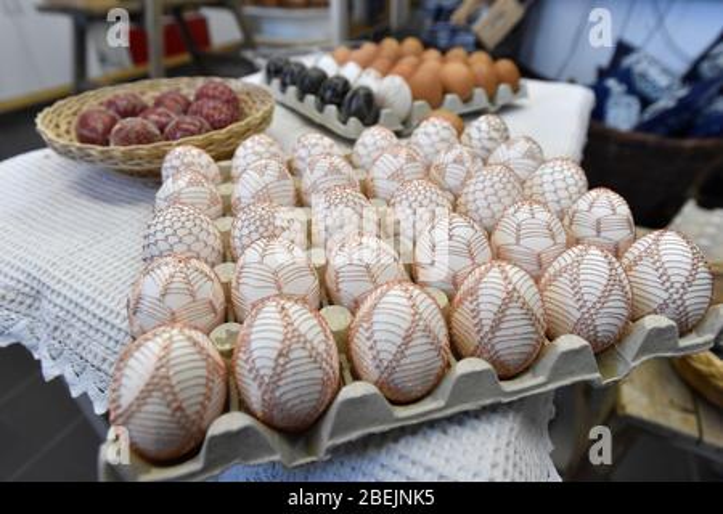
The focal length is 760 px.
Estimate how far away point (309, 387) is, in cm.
49.4
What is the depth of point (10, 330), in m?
0.655
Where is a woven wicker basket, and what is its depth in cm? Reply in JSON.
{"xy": [153, 153], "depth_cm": 71.5}
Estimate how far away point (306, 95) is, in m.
0.916
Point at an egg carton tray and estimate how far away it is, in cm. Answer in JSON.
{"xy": [388, 114], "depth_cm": 85.7}
